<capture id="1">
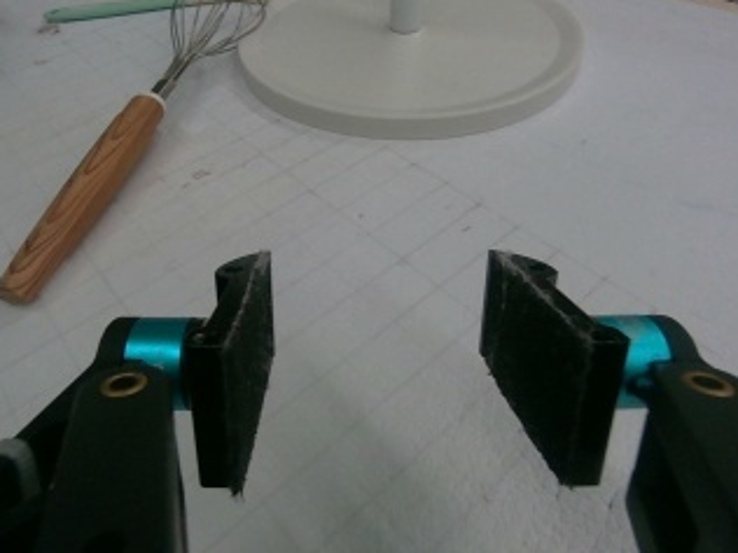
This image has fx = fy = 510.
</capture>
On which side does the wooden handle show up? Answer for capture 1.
left
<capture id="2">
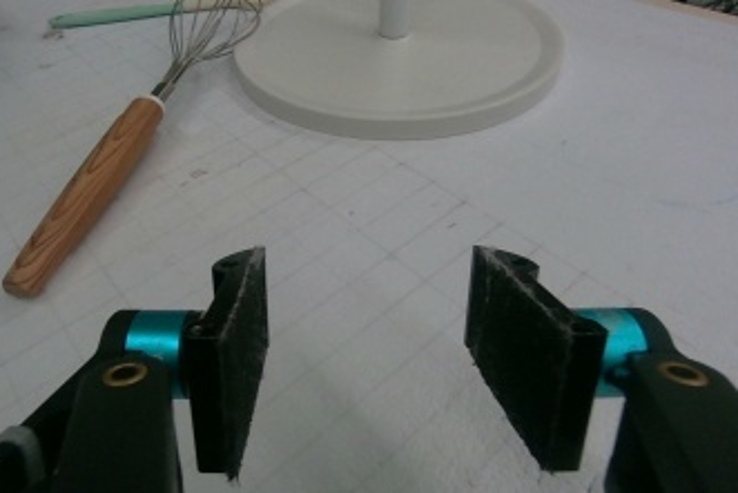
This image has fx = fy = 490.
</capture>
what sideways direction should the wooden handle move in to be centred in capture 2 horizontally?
right
